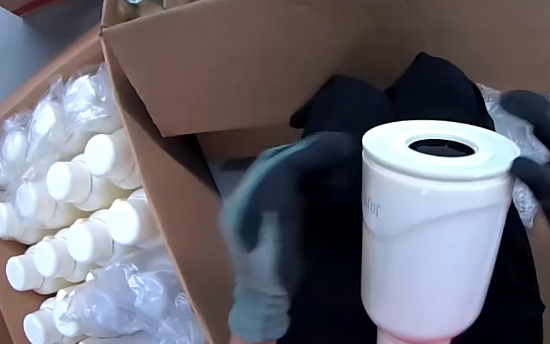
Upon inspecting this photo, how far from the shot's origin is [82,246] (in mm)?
663

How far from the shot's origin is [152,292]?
0.594 metres

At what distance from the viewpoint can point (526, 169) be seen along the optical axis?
0.223m

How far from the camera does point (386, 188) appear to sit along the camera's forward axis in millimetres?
267

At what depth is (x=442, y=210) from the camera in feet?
0.829

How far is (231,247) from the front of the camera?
26.4 centimetres

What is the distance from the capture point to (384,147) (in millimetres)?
285

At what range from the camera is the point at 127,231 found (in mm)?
636

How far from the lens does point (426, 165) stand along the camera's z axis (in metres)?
0.258

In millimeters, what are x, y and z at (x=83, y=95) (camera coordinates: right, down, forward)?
(-358, -135, 631)
